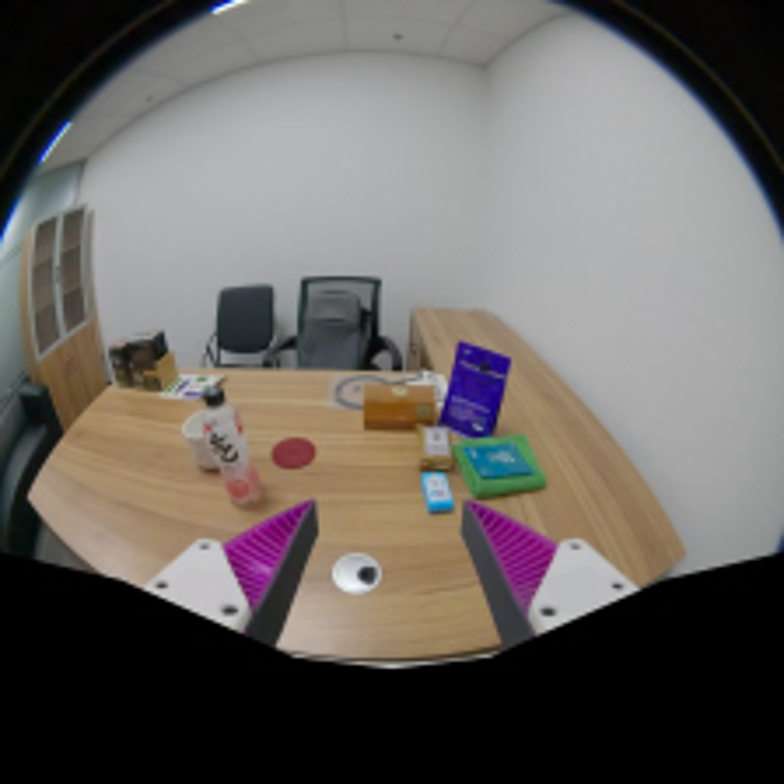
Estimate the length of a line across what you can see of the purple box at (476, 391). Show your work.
Actual size ≈ 12.0 cm
Edge pixels: (448, 385), (503, 397)
Size in the image = sqrt((503 - 448)^2 + (397 - 385)^2) = 56 px
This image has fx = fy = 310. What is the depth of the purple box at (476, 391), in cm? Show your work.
Depth = focal length * actual size / size in the image = 310 * 12.0 / 56 = 66.4 cm
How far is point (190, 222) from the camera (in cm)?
145.9
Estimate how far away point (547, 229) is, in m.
0.983
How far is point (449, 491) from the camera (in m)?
0.513
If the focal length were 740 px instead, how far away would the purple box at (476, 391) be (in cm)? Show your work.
Depth = focal length * actual size / size in the image = 740 * 12.0 / 56 = 158.6 cm
